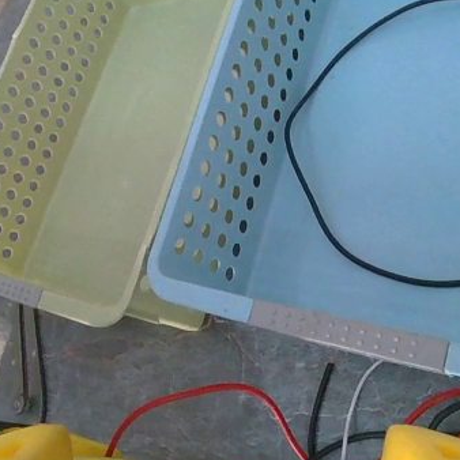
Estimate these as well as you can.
(1) If a grasp were aimed at the exact centre of this view, on which side of the yellow basket at (49,214) would the gripper close, right or left?
Solution: right
(2) Is the pixel column number of the yellow basket at (49,214) higher than that of the image's centre column?
Solution: no
